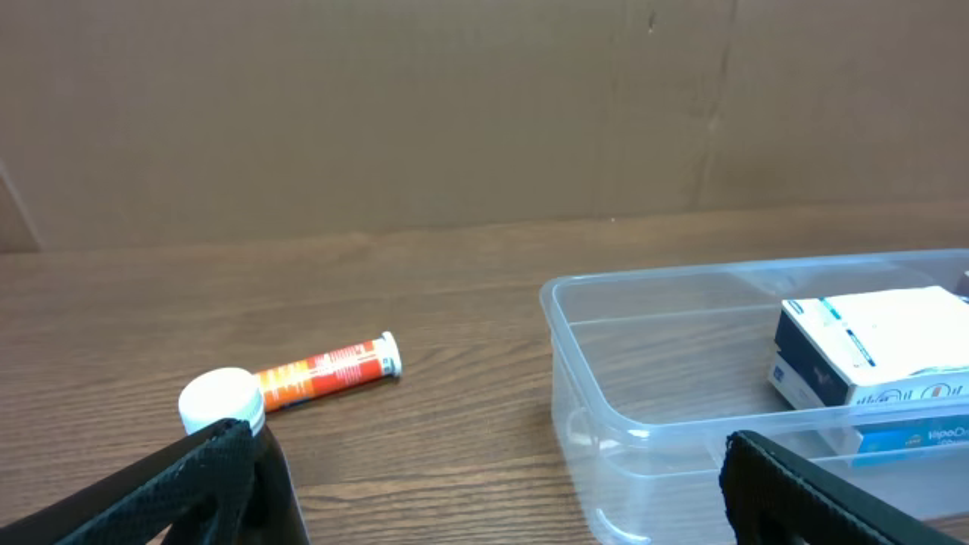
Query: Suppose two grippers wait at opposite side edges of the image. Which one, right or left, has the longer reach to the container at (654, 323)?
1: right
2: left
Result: 2: left
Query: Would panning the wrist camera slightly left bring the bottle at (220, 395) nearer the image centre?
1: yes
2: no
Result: 1: yes
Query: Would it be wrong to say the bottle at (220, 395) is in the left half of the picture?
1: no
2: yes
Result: 1: no
